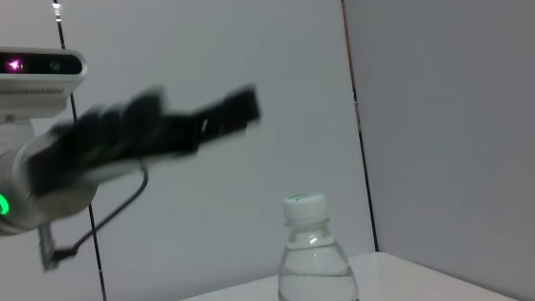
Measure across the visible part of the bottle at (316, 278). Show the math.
Actual size ≈ 5.6 cm
Opposite edges: (278, 283), (353, 274)
Size in the image = √((353 - 278)² + (283 - 274)²) = 76 px
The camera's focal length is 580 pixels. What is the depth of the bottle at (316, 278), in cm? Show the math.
Depth = focal length × actual size / size in the image = 580 × 5.6 / 76 = 42.7 cm
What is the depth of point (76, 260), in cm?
78.0
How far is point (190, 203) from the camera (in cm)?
82.0
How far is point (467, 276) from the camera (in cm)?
70.6
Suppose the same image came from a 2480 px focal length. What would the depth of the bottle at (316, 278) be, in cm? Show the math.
Depth = focal length × actual size / size in the image = 2480 × 5.6 / 76 = 182.7 cm
